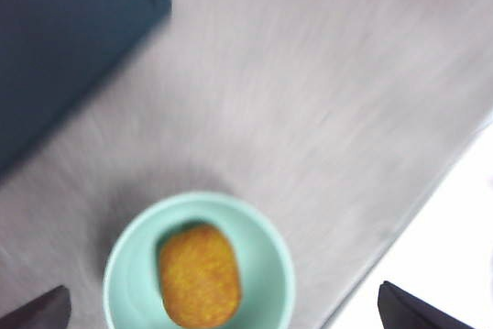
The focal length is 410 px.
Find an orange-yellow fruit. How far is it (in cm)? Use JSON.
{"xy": [200, 277], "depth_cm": 28.2}
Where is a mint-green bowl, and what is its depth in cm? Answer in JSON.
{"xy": [132, 326], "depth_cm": 28.3}
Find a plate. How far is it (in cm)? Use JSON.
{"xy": [16, 75], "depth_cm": 32.2}
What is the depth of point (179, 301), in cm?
28.2
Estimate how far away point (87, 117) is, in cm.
32.9
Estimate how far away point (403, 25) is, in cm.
37.9
